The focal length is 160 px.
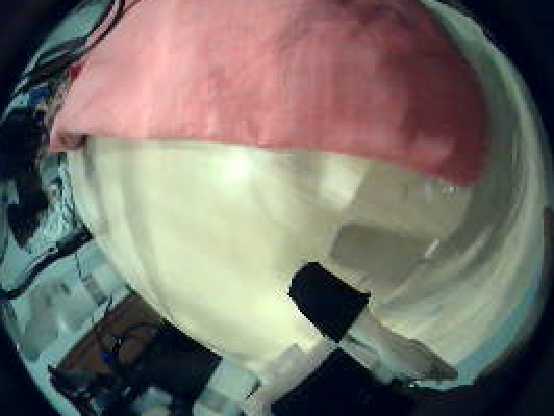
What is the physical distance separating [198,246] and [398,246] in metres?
0.122

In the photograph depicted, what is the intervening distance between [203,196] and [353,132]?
0.082 metres

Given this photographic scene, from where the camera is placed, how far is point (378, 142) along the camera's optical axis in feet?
0.170

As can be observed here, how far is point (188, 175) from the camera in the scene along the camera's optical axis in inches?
3.28

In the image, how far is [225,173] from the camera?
0.076 metres

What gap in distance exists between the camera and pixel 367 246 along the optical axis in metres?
0.068

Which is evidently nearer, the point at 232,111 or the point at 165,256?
the point at 232,111

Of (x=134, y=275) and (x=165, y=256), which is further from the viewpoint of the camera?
(x=134, y=275)

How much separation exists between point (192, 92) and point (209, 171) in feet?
0.146

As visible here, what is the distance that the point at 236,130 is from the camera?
6.6 centimetres

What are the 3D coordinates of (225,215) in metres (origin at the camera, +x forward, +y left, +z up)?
(0.085, 0.029, -0.004)

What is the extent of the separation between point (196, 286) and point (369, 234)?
14.7 centimetres

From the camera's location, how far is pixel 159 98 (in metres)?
0.070

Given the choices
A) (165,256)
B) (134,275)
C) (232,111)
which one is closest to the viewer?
(232,111)

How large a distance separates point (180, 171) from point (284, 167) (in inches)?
2.52

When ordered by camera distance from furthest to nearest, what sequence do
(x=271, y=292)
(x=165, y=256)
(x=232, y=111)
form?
(x=165, y=256) > (x=271, y=292) > (x=232, y=111)

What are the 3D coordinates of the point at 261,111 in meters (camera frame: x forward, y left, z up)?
(0.060, 0.006, 0.041)

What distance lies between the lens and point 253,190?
0.245 ft

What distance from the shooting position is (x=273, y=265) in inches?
3.46

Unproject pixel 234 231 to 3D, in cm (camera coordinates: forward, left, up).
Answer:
(8.8, 2.5, -1.4)

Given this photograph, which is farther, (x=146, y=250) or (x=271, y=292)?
(x=146, y=250)

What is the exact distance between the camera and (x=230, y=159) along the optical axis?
2.85 inches

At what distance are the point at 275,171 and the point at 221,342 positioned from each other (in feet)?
0.848
